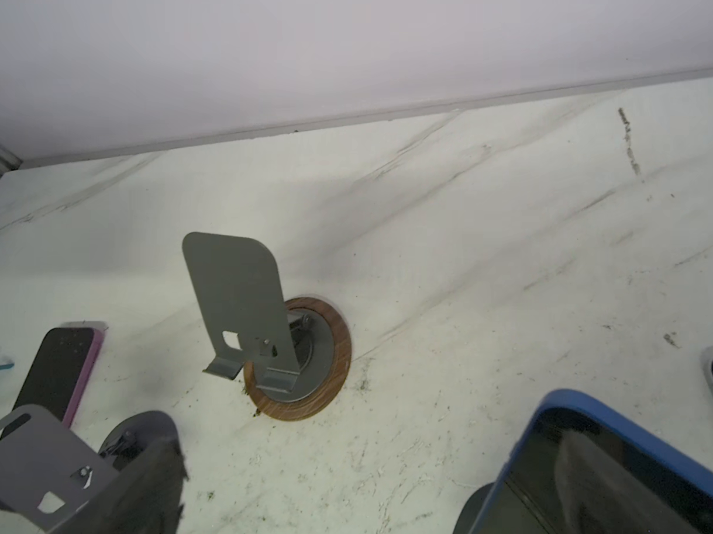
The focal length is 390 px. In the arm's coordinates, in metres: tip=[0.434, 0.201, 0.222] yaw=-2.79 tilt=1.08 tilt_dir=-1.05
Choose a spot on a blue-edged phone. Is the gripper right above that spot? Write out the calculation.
Blue-edged phone: pixel (602, 513)
Spot straight below the gripper: (458, 497)
Offset right in the image: about 0.049 m
Offset up in the image: about -0.009 m
Image right, in the arm's axes = (cos(yaw), sin(yaw)) = (cos(-2.79), sin(-2.79)) = (-0.939, -0.344)
Image up, in the arm's axes = (-sin(yaw), cos(yaw)) = (0.344, -0.939)
Move = offset right * image right + offset up * image up = 0.049 * (-0.939, -0.344) + (-0.009) * (0.344, -0.939) = (-0.049, -0.008) m
Target = tip + move = (0.434, 0.201) + (-0.049, -0.008) = (0.385, 0.193) m
Distance to move = sqrt((-0.049)^2 + (-0.008)^2) = 0.050 m
Lined up (within 0.02 m)? 0.050 >= 0.02, so no
